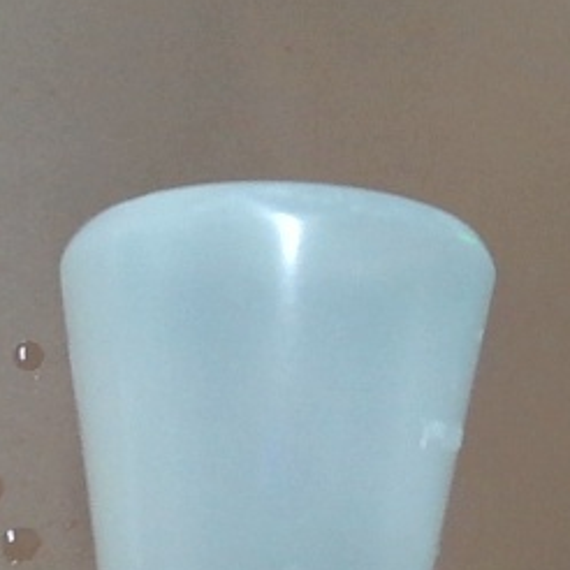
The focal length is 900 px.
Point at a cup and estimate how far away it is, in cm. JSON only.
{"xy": [276, 334], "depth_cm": 11.8}
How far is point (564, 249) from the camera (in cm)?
40.6
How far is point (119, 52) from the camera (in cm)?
35.3
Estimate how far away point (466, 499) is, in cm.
36.0
